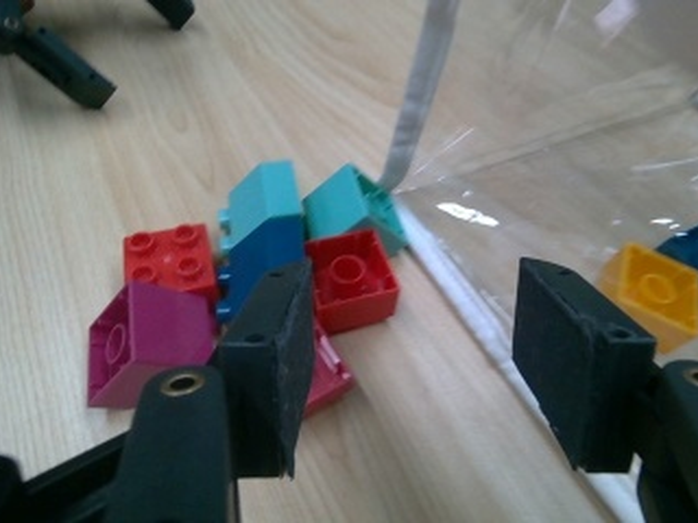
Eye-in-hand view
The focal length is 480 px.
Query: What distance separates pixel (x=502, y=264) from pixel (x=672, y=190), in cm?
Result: About 12.0 cm
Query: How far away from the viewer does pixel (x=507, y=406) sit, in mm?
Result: About 172 mm
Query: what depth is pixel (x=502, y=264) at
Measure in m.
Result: About 0.213 m
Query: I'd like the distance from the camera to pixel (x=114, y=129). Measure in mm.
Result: About 258 mm
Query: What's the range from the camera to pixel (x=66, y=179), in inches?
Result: About 9.2 in
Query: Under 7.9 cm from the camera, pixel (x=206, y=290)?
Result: No
